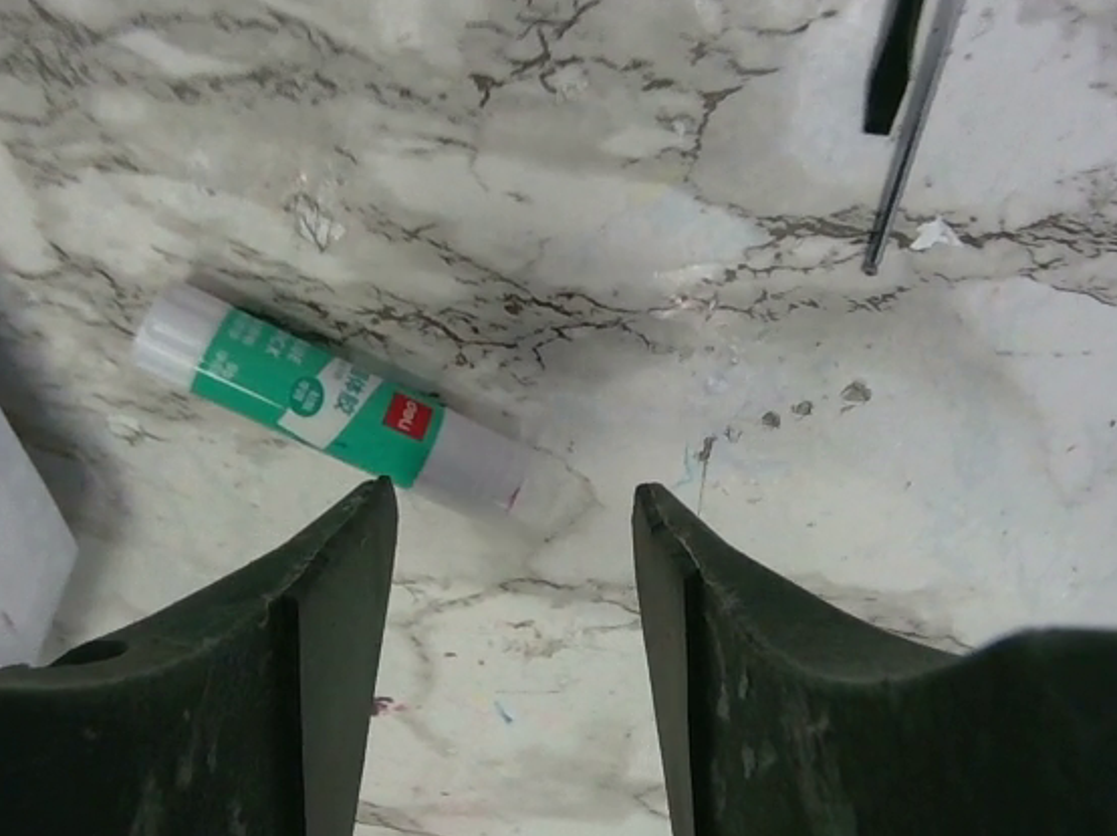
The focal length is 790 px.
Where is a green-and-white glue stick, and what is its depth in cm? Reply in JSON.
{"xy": [202, 345], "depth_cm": 14.9}
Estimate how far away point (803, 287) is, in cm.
16.4
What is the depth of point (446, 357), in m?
0.171
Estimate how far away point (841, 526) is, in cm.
19.6
